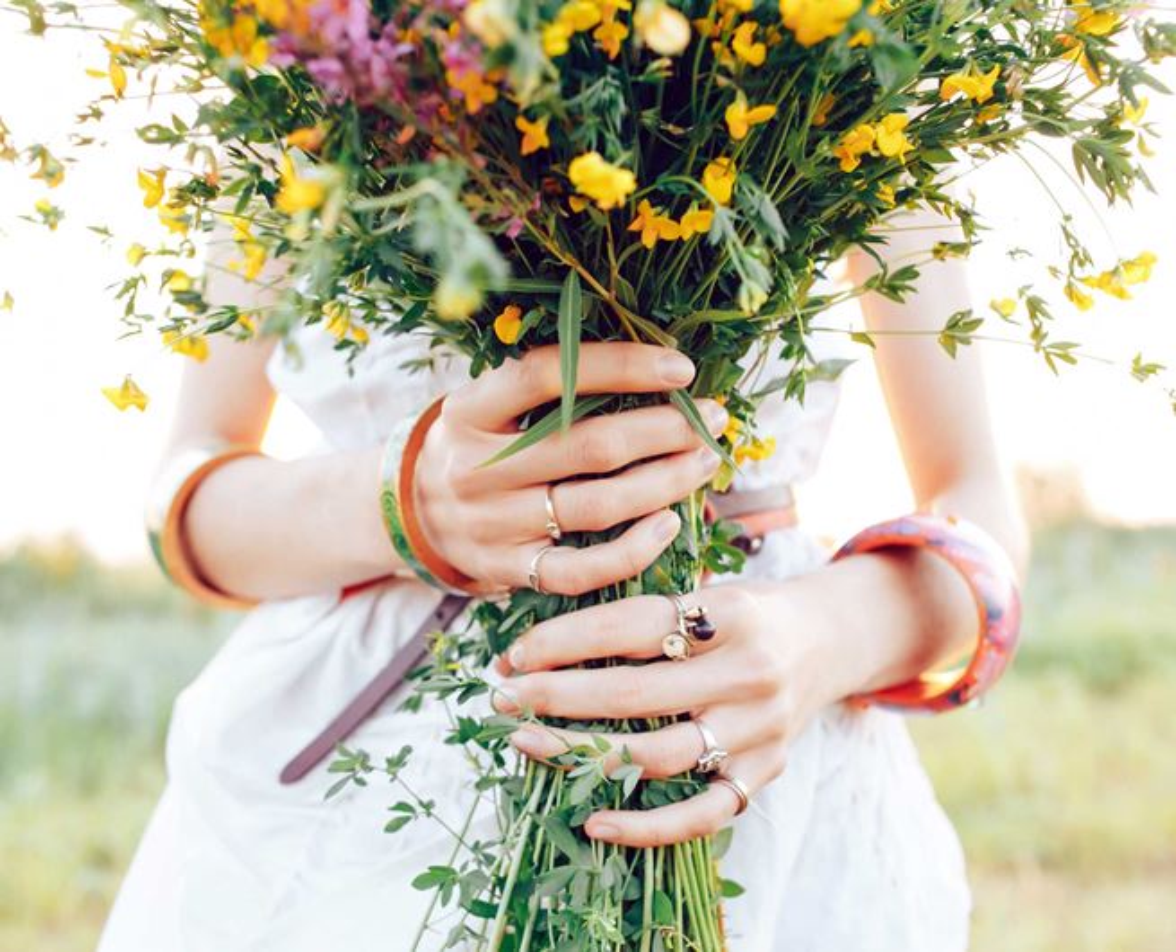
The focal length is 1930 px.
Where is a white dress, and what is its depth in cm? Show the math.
Location: (358, 875)
Edges: (171, 731), (939, 810)
Apparent span = √((939 − 171)² + (810 − 731)²) = 772 px
Physical span ≈ 30.2 cm
Depth = focal length × physical span / apparent span = 1930 × 30.2 / 772 = 75.5 cm
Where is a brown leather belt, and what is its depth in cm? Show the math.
Location: (451, 608)
Edges: (279, 776), (789, 489)
Apparent span = √((789 − 279)² + (776 − 489)²) = 585 px
Physical span ≈ 22.9 cm
Depth = focal length × physical span / apparent span = 1930 × 22.9 / 585 = 75.6 cm
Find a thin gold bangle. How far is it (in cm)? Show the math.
Location: (173, 516)
Edges: (187, 449), (193, 597)
Apparent span = √((193 − 187)² + (597 − 449)²) = 148 px
Physical span ≈ 6.1 cm
Depth = focal length × physical span / apparent span = 1930 × 6.1 / 148 = 79.5 cm
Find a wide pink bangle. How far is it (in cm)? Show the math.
Location: (984, 591)
Edges: (943, 516), (961, 705)
Apparent span = √((961 − 943)² + (705 − 516)²) = 190 px
Physical span ≈ 7.4 cm
Depth = focal length × physical span / apparent span = 1930 × 7.4 / 190 = 75.2 cm
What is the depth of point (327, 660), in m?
0.773
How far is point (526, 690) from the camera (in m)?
0.647
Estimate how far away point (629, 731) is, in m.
0.652
